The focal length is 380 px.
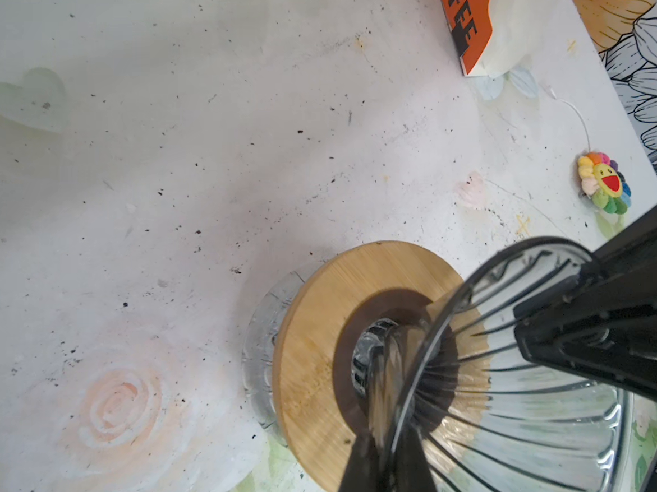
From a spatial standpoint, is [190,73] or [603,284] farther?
[190,73]

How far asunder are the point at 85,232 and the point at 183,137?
0.072 metres

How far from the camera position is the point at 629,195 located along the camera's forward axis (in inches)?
14.57

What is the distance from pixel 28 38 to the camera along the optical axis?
0.229 metres

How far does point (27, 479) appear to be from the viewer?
207 millimetres

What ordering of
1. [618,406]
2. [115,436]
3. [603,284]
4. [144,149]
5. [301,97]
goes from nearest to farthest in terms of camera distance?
[603,284] → [618,406] → [115,436] → [144,149] → [301,97]

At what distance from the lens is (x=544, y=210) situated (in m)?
0.348

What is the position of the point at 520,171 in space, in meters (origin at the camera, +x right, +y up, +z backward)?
(0.187, 0.069, -0.343)

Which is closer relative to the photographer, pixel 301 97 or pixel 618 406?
pixel 618 406

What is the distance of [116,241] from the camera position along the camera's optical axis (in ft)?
0.755

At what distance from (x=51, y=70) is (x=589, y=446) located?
0.307 metres

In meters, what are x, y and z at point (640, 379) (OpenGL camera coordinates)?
(0.101, -0.041, -0.109)

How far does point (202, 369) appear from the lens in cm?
23.5

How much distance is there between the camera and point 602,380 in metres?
0.116

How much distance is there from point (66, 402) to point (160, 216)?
98mm

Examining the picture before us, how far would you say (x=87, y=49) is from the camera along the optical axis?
23.7 centimetres

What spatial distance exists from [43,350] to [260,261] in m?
0.111

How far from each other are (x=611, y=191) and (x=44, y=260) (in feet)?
1.529

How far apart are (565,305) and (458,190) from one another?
21.2 centimetres

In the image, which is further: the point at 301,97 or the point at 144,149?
the point at 301,97

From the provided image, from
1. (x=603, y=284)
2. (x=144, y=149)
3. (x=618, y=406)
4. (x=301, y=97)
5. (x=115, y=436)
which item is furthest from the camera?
(x=301, y=97)

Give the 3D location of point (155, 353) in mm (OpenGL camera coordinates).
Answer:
(-93, -55, -229)

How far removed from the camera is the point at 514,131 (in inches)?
13.66
